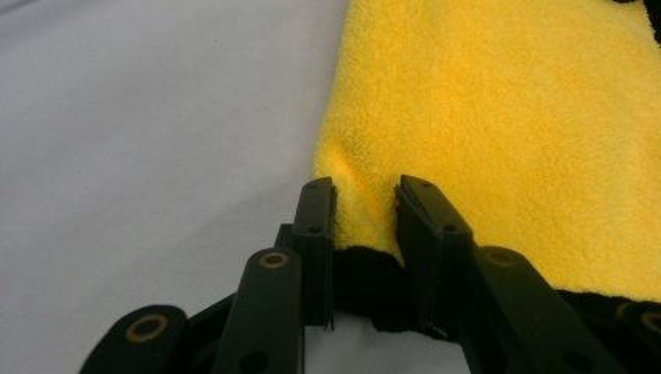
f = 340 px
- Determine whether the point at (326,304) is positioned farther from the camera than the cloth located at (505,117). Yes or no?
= no
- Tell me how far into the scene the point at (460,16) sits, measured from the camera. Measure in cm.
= 15.2
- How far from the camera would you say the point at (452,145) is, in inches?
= 4.7
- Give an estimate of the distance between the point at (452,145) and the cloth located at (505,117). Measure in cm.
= 2.9
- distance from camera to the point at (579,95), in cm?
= 14.0
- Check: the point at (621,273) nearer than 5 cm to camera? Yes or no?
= no
